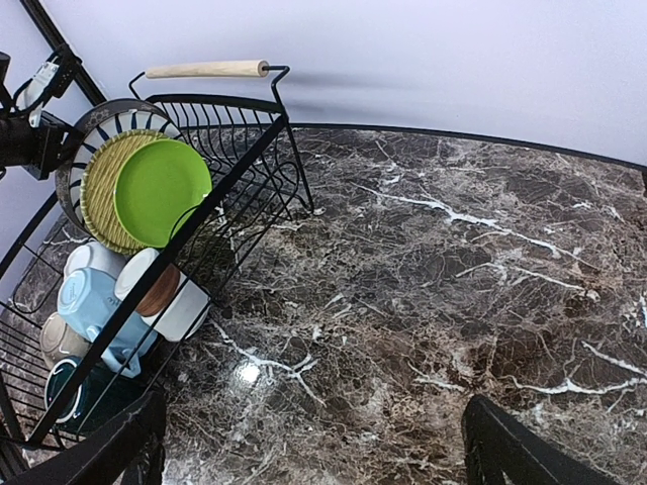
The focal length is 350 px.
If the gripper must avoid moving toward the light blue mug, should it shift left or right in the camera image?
Right.
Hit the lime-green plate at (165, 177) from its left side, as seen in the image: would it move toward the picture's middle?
Yes.
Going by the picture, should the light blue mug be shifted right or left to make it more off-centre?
Left.
